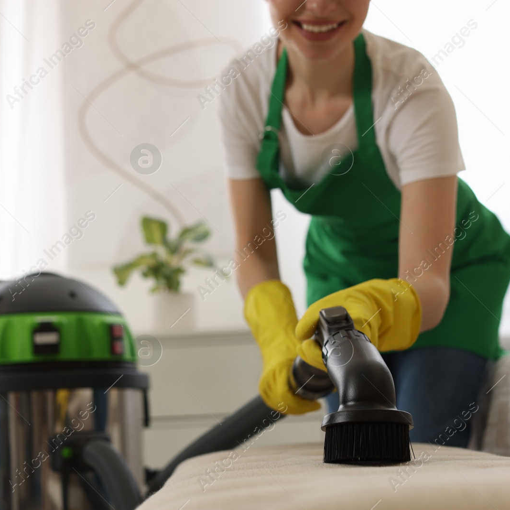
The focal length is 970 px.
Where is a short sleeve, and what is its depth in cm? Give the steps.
Pixel: (425, 134)
Edges: (421, 179), (433, 72)
Span in the image = √((433 − 421)² + (179 − 72)²) = 108 px
Real span ≈ 18.9 cm
Distance from the camera = focal length × real span / span in the image = 970 × 18.9 / 108 = 169.8 cm
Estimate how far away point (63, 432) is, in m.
1.765
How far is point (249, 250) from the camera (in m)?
1.914
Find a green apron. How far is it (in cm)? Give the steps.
Pixel: (375, 227)
Edges: (268, 114), (502, 351)
Span in the image = √((502 − 268)² + (351 − 114)²) = 333 px
Real span ≈ 65.8 cm
Distance from the camera = focal length × real span / span in the image = 970 × 65.8 / 333 = 191.7 cm
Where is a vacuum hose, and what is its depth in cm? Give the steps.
Pixel: (221, 437)
Edges: (148, 482), (268, 406)
Span in the image = √((268 − 148)² + (482 − 406)²) = 142 px
Real span ≈ 26.6 cm
Distance from the camera = focal length × real span / span in the image = 970 × 26.6 / 142 = 181.7 cm
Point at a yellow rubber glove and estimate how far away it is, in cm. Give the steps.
Pixel: (276, 344)
Edges: (264, 281), (288, 413)
Span in the image = √((288 − 264)² + (413 − 281)²) = 134 px
Real span ≈ 23.8 cm
Distance from the camera = focal length × real span / span in the image = 970 × 23.8 / 134 = 172.3 cm
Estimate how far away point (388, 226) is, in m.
1.919
